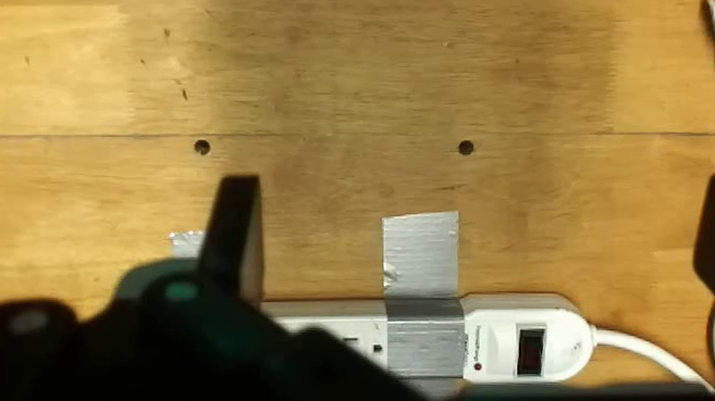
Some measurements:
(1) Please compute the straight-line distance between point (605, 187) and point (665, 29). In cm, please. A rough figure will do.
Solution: 10 cm
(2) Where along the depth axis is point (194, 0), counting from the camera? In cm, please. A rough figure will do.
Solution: 46 cm
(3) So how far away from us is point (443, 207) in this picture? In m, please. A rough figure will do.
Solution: 0.49 m
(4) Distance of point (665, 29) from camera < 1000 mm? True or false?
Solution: true
